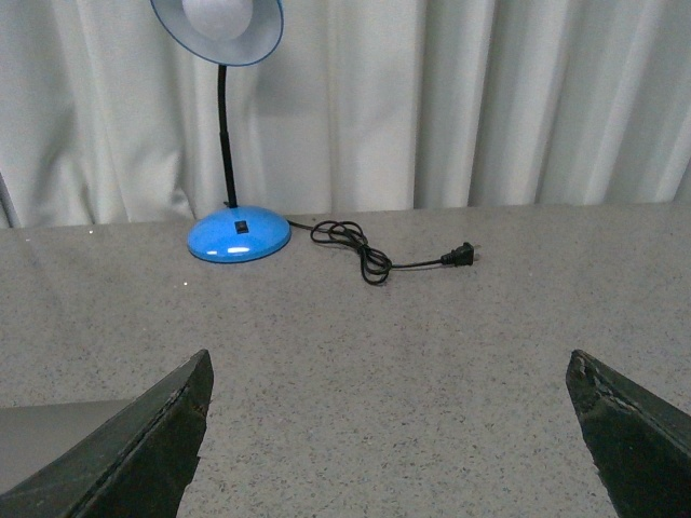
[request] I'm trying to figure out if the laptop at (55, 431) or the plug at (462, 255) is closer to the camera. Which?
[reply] the laptop
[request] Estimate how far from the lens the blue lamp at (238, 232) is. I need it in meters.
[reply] 0.562 m from the camera.
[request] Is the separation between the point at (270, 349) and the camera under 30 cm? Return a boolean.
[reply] False
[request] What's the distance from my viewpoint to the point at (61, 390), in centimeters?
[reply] 37.2 cm.
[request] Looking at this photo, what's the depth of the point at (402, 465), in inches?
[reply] The camera is 12.0 in from the point at (402, 465).
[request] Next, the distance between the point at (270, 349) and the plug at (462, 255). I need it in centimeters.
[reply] Best guess: 26.3 cm.
